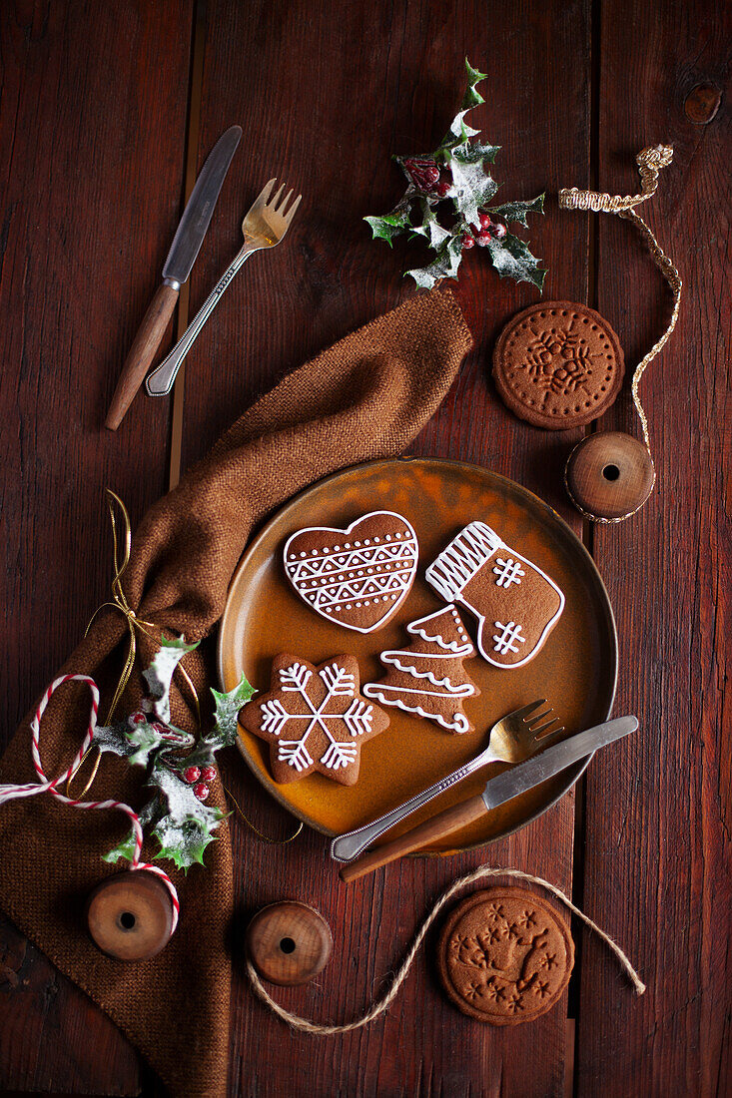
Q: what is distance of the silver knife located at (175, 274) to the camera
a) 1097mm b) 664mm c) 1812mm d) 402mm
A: b)
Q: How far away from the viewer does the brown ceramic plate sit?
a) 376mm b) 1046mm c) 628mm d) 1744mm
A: c)
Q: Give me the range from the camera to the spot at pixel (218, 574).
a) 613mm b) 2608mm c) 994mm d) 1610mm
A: a)
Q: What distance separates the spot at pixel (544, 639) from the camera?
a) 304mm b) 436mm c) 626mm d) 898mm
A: c)
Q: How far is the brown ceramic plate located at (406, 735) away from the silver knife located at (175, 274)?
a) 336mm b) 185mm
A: a)
